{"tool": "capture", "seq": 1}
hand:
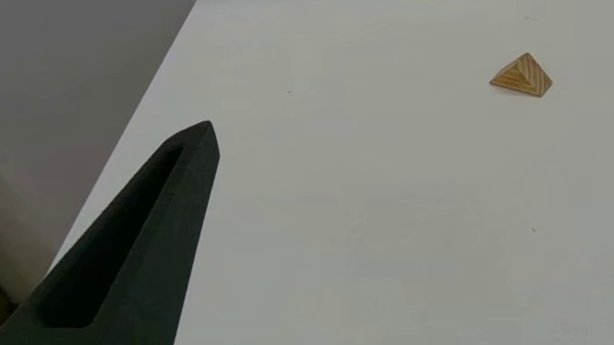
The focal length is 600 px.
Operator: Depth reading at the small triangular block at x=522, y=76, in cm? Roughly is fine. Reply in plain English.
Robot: 47 cm from the camera.
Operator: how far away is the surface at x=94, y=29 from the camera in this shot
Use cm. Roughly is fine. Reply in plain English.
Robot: 81 cm.
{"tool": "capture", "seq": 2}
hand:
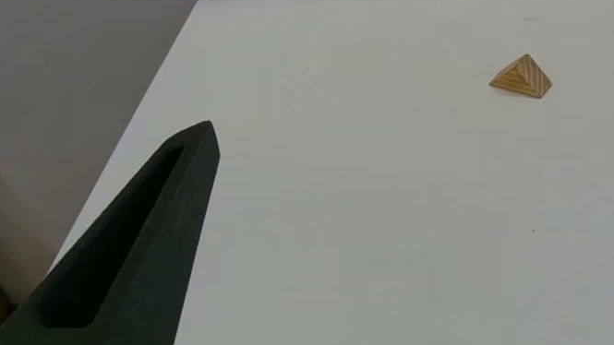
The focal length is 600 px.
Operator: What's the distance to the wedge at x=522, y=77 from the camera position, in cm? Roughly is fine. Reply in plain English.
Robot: Approximately 47 cm.
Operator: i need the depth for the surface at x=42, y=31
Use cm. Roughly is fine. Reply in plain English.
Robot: 83 cm.
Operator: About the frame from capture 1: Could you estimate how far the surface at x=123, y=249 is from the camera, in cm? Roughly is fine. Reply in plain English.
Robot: About 10 cm.
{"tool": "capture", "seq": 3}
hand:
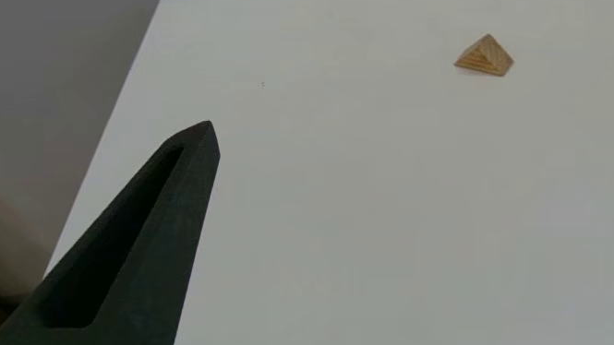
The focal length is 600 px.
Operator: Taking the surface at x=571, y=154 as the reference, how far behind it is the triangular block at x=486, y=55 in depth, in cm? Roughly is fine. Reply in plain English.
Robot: About 8 cm.
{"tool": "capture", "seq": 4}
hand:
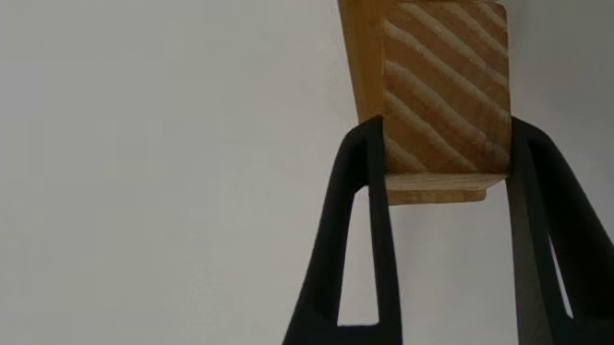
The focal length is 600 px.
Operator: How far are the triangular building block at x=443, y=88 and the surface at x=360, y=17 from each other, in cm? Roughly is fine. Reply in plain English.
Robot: I'd say 2 cm.
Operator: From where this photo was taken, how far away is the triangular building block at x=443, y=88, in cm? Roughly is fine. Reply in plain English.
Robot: Its depth is about 11 cm.
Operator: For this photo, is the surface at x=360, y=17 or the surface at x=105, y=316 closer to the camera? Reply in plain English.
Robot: Closer: the surface at x=360, y=17
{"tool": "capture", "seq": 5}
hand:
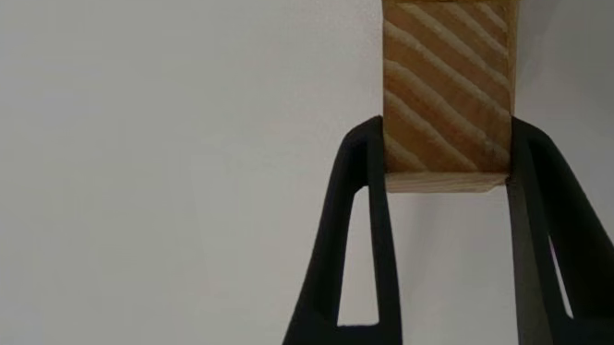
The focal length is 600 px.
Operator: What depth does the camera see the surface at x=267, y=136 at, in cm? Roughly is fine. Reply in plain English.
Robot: I'd estimate 21 cm.
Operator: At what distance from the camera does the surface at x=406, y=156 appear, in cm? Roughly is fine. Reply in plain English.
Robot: That's 11 cm.
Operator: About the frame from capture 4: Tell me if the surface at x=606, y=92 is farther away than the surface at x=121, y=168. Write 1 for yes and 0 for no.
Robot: 0
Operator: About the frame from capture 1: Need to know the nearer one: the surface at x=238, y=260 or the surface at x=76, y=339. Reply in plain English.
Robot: It looks like the surface at x=76, y=339 is nearer.
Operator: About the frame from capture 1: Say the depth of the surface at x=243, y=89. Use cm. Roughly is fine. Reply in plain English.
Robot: Roughly 55 cm.
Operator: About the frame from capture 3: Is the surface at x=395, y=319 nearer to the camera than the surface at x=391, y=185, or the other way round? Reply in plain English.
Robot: That's the surface at x=395, y=319.
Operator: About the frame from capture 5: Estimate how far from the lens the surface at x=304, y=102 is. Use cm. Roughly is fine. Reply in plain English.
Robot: Looks like 20 cm.
